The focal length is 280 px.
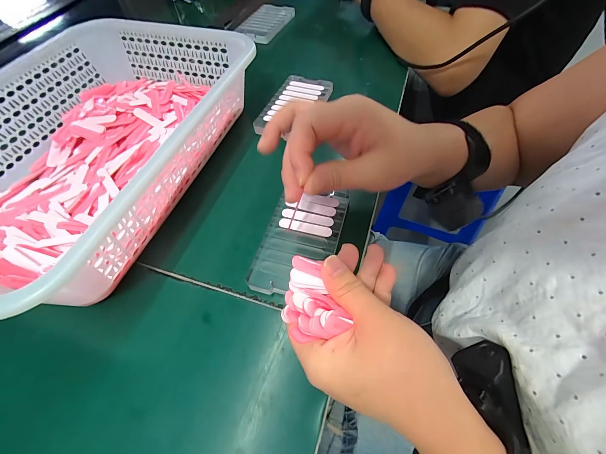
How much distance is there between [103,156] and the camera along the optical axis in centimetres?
32.0

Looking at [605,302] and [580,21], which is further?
[580,21]

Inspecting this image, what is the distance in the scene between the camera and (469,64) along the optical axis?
368 mm

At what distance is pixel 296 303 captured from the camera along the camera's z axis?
16.6 centimetres

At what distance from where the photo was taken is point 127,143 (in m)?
0.326

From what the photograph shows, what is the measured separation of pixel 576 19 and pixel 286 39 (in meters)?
0.523

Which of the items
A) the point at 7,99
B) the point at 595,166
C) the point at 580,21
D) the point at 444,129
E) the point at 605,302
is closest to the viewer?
the point at 605,302

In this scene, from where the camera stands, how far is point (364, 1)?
0.460 m

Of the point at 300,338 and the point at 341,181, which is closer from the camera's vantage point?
the point at 300,338

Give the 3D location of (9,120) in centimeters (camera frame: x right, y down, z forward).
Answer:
(-33.8, -12.3, 32.1)

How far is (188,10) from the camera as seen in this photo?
2.185ft

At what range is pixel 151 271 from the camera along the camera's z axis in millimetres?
260

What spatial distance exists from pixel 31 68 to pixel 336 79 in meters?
0.397

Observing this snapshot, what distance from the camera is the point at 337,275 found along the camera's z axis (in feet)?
0.602

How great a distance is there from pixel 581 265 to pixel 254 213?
0.260 m

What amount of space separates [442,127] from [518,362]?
0.191 m

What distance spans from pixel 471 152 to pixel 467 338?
0.542ft

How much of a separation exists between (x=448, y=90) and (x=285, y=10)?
355 millimetres

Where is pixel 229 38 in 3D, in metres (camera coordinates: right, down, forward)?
(-0.091, -0.235, 0.346)

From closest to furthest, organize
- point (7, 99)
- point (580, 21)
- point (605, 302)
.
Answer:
point (605, 302) < point (7, 99) < point (580, 21)

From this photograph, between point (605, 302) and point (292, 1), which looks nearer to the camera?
point (605, 302)

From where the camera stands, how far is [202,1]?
64.4 cm

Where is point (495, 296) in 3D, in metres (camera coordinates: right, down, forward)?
(0.152, 0.055, 0.221)
